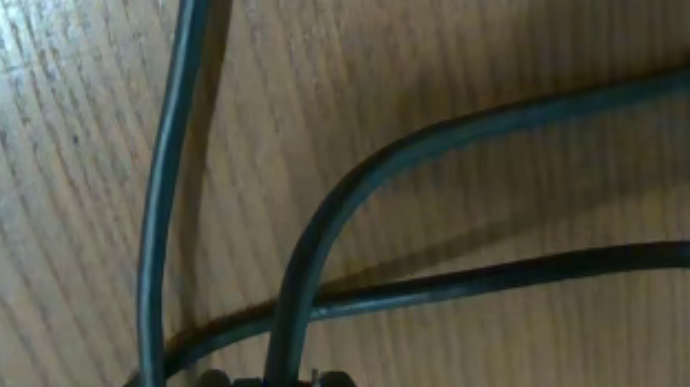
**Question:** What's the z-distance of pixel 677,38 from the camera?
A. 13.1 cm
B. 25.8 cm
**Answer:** A

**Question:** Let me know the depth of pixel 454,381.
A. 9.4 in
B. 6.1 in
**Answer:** B

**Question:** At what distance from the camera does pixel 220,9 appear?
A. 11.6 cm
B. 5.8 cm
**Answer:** A

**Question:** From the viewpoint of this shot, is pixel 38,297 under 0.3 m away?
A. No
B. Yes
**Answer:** B

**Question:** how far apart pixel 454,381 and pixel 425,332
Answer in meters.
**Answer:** 0.014 m.

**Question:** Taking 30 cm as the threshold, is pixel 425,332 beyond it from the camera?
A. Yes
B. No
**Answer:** B

